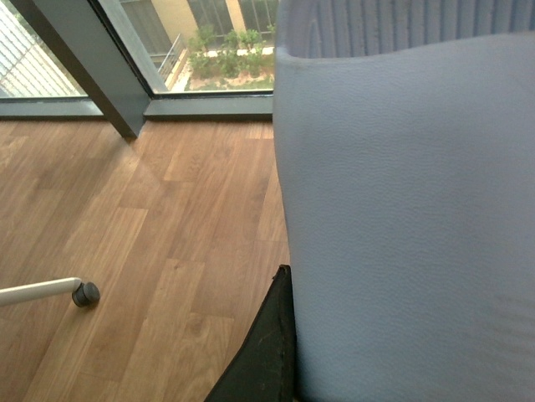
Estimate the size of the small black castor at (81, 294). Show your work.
Real size ≈ 5.9 cm
Edges: (72, 297), (98, 291)
Apparent size = √((98 − 72)² + (297 − 291)²) = 27 px
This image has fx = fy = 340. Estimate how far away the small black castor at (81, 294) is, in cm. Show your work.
Depth = focal length × real size ÷ apparent size = 340 × 5.9 ÷ 27 = 74.3 cm
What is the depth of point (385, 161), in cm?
6.7
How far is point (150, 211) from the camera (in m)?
0.896
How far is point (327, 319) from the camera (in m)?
0.069
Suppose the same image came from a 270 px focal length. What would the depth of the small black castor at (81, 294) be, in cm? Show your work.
Depth = focal length × real size ÷ apparent size = 270 × 5.9 ÷ 27 = 59.0 cm
